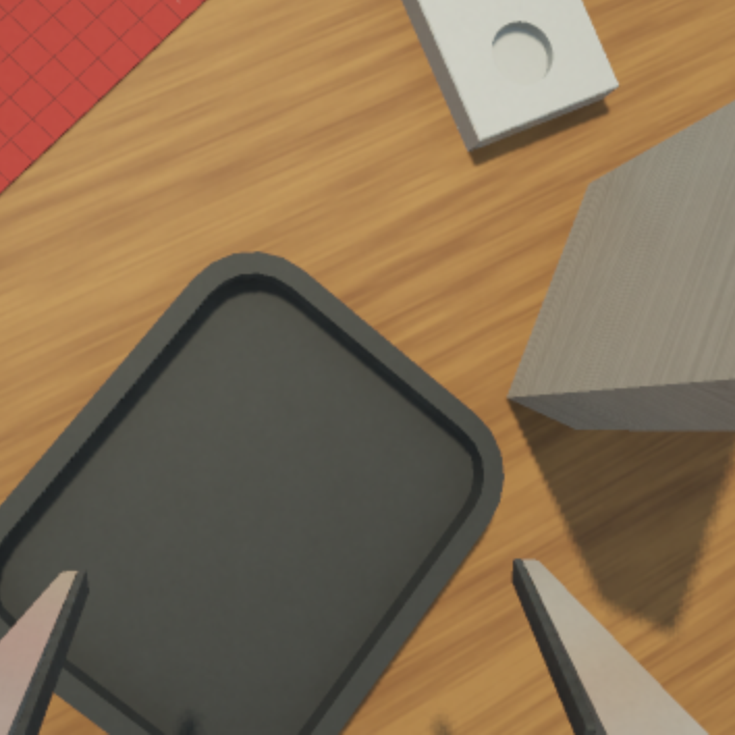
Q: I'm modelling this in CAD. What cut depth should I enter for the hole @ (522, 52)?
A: 4 mm.
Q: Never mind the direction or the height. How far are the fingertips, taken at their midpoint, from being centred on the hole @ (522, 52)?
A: 161 mm.
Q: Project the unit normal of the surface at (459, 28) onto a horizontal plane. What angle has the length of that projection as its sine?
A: 0°.
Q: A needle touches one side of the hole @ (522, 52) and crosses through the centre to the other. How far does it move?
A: 20 mm.
